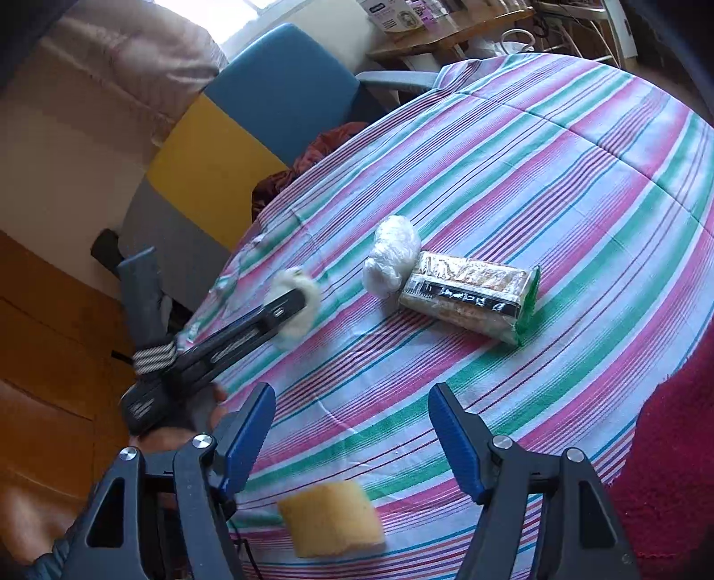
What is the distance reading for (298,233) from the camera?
0.39 metres

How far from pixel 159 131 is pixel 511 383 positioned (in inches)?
50.58

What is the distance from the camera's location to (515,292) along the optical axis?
15.3 centimetres

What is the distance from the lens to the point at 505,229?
7.65 inches

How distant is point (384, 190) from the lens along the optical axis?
0.31 meters

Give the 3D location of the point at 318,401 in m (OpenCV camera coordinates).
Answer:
(-0.030, 0.083, 0.244)

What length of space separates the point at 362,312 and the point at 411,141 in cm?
25.6

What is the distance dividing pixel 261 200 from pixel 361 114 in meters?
0.46

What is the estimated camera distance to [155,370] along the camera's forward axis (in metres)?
0.14

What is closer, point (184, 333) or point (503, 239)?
point (503, 239)

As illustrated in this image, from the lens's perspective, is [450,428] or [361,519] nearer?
[450,428]

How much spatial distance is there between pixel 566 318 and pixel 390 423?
0.15m

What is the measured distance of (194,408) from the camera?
0.15 meters

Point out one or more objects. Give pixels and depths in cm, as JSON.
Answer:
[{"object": "white crumpled plastic bag", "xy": [392, 256], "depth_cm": 20.7}, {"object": "yellow sponge", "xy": [332, 519], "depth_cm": 14.4}, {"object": "cracker packet", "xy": [469, 296], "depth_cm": 17.4}]

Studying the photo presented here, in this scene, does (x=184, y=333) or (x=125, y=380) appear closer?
(x=184, y=333)

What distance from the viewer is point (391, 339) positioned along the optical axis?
225 millimetres

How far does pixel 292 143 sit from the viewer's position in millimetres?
747

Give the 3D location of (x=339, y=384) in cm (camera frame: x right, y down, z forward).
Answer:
(-1.0, 6.4, 23.8)
